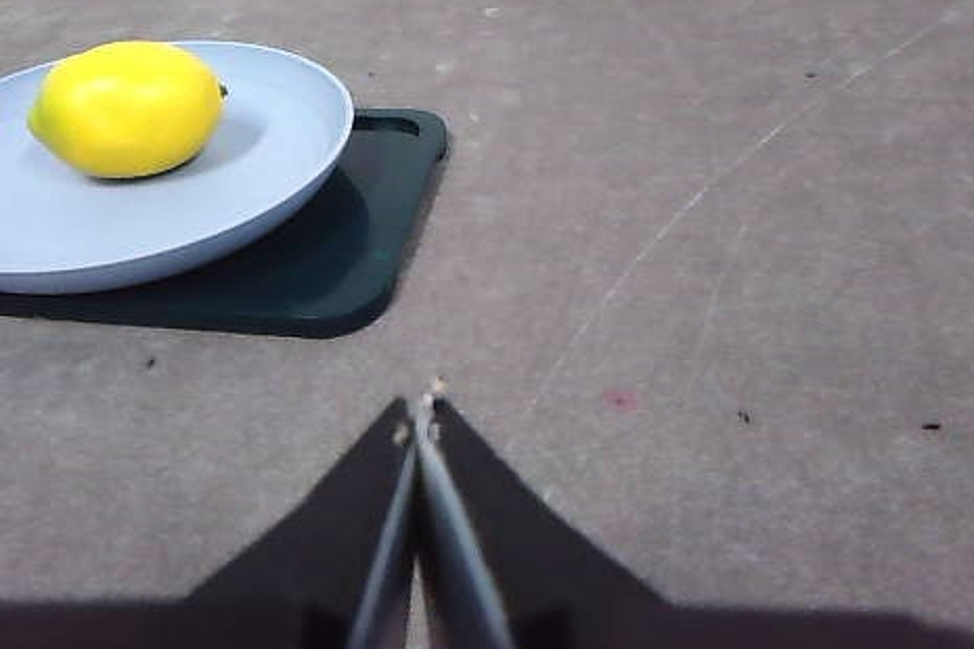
[request] How wide does the hand have to open to take the lemon at 130,107, in centimeters? Return JSON.
[reply] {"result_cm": 7.7}
[request] Along the viewing direction, how far away is the lemon at 130,107, in centimeters? Return JSON.
[reply] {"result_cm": 38.1}
[request] What is the depth value of the black tray at 321,275, in centimeters? Return JSON.
[reply] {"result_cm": 35.0}
